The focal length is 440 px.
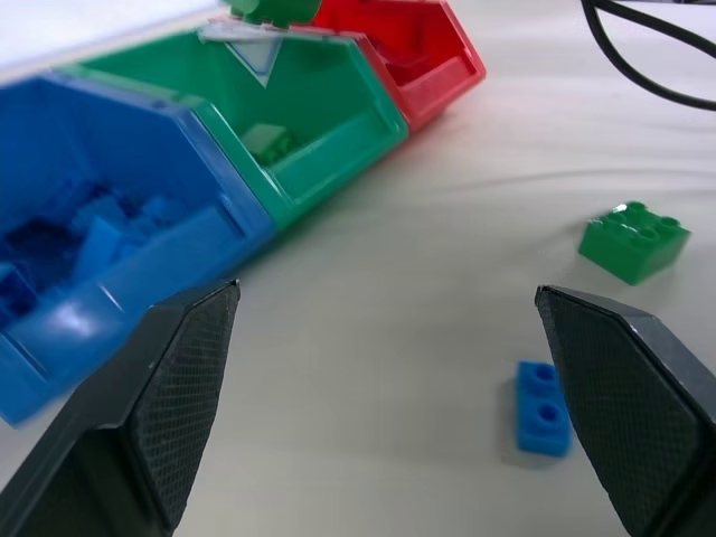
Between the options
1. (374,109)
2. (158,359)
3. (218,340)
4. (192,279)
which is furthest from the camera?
(374,109)

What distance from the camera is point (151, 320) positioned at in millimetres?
73

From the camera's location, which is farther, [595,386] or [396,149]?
[396,149]

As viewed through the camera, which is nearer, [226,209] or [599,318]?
[599,318]

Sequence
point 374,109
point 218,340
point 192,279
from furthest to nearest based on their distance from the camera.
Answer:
point 374,109 > point 192,279 > point 218,340

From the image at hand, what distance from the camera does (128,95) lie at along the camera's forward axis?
222 mm

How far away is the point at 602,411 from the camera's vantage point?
0.252 ft

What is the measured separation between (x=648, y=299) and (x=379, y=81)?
0.197 m

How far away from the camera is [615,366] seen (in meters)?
0.073

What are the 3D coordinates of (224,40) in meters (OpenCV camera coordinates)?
(-0.094, -0.162, 0.308)

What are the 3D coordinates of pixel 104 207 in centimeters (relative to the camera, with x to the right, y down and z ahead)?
(-14.9, -3.7, 25.7)

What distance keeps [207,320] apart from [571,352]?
71mm

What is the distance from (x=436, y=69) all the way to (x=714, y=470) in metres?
0.317

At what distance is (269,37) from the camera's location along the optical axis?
30.3 centimetres

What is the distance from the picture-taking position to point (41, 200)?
0.822 feet

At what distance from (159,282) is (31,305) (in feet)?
0.243

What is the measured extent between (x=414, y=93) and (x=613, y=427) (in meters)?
0.268

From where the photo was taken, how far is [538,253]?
22.8cm

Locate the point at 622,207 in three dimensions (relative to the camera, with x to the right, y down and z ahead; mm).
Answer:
(135, -32, 222)

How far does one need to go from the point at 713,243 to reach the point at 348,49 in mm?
234

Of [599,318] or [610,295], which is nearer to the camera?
[599,318]

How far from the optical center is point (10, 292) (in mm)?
198

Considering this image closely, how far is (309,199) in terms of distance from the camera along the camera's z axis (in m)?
0.233
